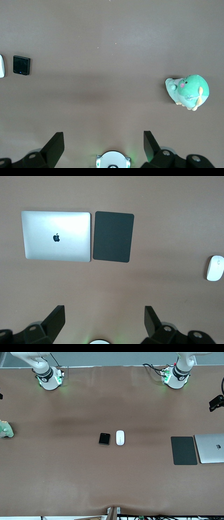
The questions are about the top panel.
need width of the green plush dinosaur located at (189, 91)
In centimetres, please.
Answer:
About 16.4 centimetres.
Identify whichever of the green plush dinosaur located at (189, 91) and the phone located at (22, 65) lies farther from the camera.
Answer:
That would be the phone.
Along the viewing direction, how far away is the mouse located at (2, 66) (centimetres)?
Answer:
I'd say 63.7 centimetres.
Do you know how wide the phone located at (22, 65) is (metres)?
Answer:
Roughly 0.079 metres.
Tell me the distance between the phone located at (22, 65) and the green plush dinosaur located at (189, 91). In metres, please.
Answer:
Around 0.727 metres.
